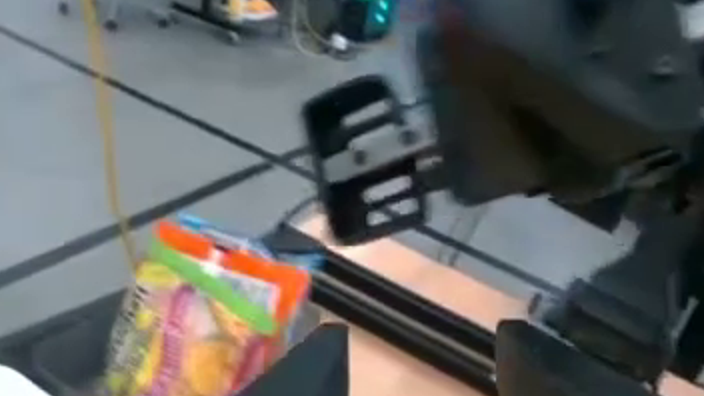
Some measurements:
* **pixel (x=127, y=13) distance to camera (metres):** 4.30
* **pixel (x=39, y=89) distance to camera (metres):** 3.11
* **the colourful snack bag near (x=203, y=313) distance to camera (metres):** 0.46
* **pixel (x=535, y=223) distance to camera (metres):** 2.88
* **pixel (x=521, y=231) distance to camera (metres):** 2.78
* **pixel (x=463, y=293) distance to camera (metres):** 0.75
